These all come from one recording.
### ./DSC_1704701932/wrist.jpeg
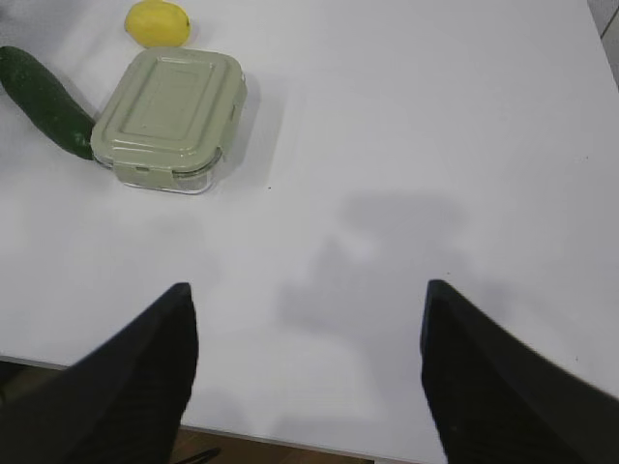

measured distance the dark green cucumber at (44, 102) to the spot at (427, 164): 33.8 centimetres
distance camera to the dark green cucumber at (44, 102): 41.0 centimetres
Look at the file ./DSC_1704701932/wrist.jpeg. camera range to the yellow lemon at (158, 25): 48.4 centimetres
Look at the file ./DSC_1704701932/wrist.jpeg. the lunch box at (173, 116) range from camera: 38.0 centimetres
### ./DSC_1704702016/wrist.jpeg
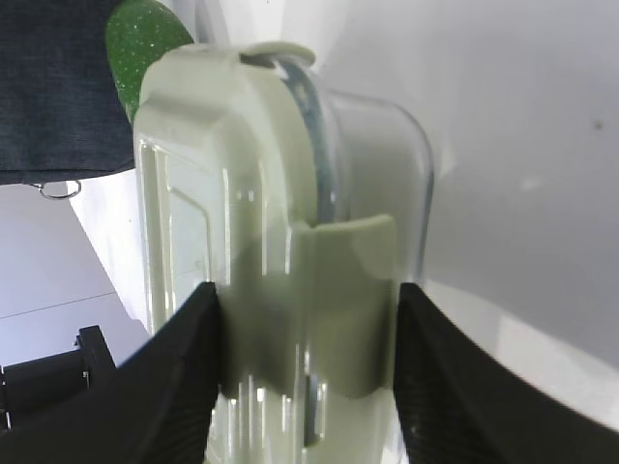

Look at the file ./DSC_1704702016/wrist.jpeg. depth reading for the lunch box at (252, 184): 9.8 centimetres
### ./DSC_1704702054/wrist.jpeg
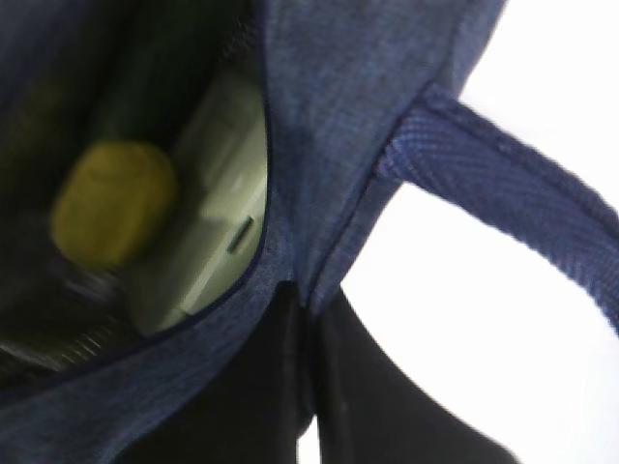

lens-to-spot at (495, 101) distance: 32.1 centimetres
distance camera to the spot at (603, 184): 32.3 centimetres
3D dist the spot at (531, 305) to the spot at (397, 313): 9.1 centimetres
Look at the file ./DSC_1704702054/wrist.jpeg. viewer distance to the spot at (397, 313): 33.0 centimetres
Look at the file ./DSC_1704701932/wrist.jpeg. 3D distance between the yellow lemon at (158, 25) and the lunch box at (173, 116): 16.1 centimetres
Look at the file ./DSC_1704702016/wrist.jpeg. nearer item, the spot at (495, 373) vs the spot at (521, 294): The spot at (495, 373)
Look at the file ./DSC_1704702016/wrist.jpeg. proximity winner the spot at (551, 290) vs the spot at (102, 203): The spot at (551, 290)
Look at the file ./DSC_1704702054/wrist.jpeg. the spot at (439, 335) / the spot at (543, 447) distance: 10.8 centimetres
